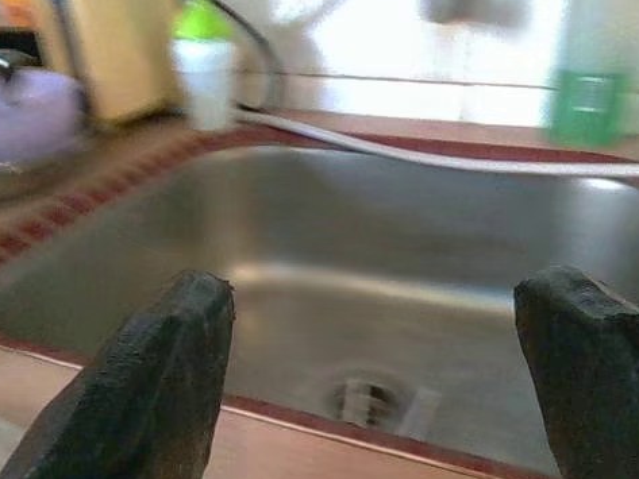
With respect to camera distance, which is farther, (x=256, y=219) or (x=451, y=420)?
(x=256, y=219)

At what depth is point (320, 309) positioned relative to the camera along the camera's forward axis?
0.524 meters

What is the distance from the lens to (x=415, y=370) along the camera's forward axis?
17.90 inches

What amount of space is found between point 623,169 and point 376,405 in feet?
0.857

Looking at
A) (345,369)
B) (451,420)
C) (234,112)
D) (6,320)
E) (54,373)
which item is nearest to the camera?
(54,373)

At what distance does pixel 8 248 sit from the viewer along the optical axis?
0.325 metres

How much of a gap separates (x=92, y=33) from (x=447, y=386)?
40.8 centimetres

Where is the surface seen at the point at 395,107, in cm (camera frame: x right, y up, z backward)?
(7.7, 13.4, -55.2)

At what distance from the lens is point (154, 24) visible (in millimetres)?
503

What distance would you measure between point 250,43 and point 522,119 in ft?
0.929

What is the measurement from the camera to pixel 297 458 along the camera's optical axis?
0.575ft

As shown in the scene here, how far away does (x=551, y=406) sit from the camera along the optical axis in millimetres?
87

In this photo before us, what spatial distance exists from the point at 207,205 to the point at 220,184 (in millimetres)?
24

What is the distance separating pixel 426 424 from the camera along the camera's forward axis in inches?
15.81

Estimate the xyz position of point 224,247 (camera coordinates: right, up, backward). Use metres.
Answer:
(-0.089, -0.008, -0.517)

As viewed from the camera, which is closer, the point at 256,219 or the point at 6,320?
the point at 6,320

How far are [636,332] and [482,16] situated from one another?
0.480m

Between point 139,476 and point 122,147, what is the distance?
451 mm

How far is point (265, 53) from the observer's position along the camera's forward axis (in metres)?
0.565

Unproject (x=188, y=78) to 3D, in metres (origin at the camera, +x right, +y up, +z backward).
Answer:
(-0.117, 0.144, -0.492)

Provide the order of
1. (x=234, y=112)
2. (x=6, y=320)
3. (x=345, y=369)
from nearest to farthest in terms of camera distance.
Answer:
(x=6, y=320), (x=345, y=369), (x=234, y=112)

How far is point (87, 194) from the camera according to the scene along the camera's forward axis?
0.394 meters

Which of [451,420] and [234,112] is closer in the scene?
[451,420]
